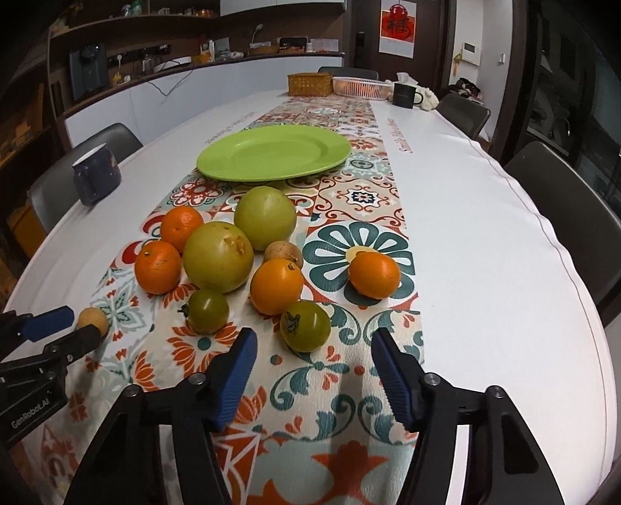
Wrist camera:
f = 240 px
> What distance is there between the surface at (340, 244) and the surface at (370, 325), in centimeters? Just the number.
7.7
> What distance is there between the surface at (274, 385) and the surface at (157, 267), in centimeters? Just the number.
11.3
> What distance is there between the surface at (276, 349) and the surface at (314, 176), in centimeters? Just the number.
21.3
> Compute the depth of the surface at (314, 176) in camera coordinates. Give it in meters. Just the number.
0.278
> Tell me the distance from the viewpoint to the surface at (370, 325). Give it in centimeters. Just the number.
14.9
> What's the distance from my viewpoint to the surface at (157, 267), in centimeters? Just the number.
14.4
